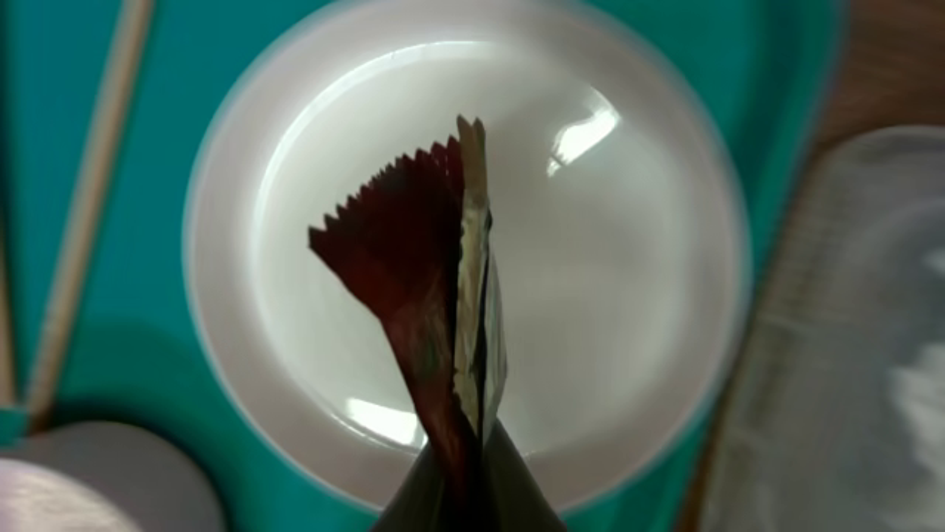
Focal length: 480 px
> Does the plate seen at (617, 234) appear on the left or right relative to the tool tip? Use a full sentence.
The lateral correction needed for the plate seen at (617, 234) is to the right.
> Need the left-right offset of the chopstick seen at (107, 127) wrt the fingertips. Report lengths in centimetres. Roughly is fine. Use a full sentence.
The lateral shift required before the jaws line up with the chopstick seen at (107, 127) is 13 cm left.
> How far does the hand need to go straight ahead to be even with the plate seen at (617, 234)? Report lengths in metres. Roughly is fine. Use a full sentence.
Looking down the gripper's axis, the fingertips are behind the plate seen at (617, 234) by 0.07 m.
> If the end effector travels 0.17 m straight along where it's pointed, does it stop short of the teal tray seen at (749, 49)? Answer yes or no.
No.
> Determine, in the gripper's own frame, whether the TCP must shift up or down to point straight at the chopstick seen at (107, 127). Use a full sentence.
To aim directly at the chopstick seen at (107, 127), the end effector must shift, in its own frame, up.
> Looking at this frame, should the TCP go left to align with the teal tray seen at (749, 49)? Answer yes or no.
No.
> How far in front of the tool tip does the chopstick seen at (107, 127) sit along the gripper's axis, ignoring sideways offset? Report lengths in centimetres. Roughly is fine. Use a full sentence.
The forward distance from the fingertips along the gripper's pointing direction to the chopstick seen at (107, 127) is 10 cm.
